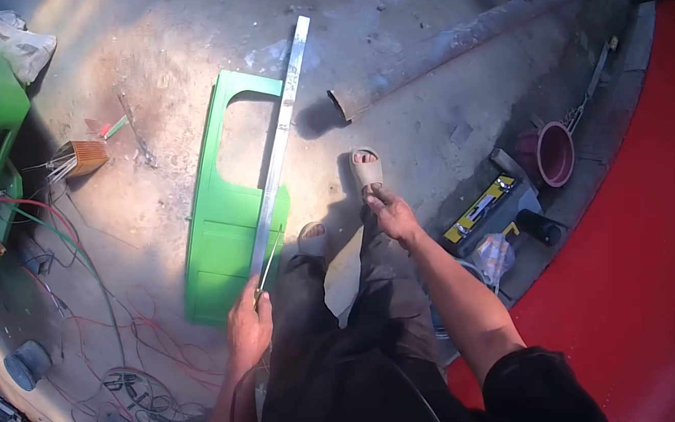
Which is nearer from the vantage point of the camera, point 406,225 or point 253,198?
point 406,225

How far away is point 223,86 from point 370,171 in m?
0.65

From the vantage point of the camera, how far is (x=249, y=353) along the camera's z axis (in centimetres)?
46.2

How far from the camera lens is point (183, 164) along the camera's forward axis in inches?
47.55

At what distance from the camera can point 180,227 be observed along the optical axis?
49.32 inches

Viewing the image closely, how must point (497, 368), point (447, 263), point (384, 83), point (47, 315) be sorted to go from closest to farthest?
point (497, 368) < point (447, 263) < point (384, 83) < point (47, 315)

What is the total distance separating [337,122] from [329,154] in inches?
5.39

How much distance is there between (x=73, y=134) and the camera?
1.10m

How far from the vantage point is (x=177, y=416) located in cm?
150.7

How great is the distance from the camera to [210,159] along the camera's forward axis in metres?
1.12

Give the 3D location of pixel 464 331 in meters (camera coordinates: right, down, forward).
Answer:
(0.185, 0.166, 0.392)

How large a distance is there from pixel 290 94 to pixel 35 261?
5.358ft

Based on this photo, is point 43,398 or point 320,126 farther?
point 43,398

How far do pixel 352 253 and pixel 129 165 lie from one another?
1.07 m

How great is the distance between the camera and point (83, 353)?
4.467 feet

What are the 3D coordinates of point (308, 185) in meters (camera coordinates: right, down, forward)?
(-0.117, -0.104, 1.275)

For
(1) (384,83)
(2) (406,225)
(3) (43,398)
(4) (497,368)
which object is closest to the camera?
(4) (497,368)

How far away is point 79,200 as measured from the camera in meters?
1.19

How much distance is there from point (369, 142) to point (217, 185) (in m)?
0.64

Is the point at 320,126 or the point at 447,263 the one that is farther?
the point at 320,126

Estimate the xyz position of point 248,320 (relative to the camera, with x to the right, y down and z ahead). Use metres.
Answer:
(-0.141, 0.181, 0.473)

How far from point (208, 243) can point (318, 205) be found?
47.4cm

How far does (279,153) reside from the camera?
1166 mm
